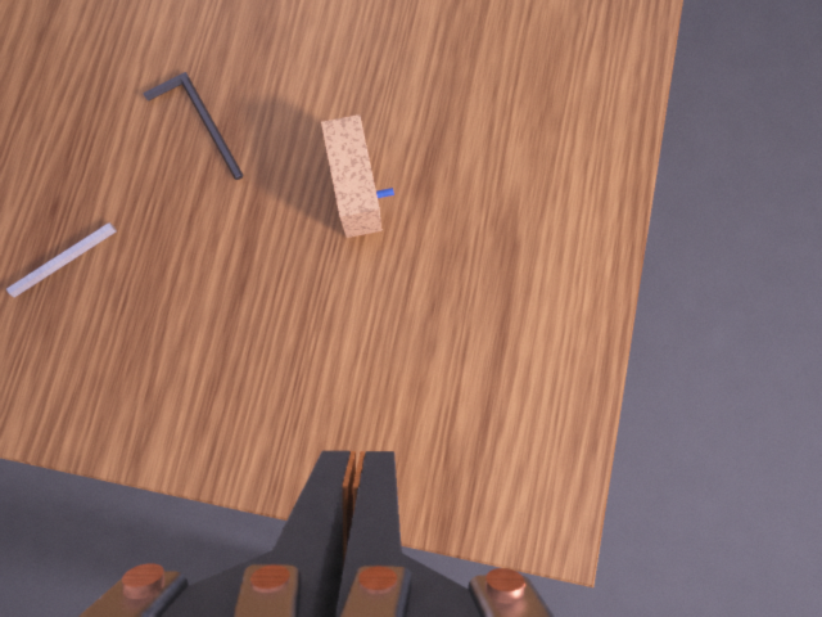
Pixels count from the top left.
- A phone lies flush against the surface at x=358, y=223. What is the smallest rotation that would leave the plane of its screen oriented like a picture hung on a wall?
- 0°.
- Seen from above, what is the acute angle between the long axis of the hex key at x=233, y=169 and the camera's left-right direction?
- 60°.
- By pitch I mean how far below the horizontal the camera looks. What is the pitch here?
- 81°.
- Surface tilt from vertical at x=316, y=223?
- 90°.
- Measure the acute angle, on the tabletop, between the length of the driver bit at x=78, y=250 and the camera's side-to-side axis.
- 36°.
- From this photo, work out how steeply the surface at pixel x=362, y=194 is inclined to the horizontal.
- 0°.
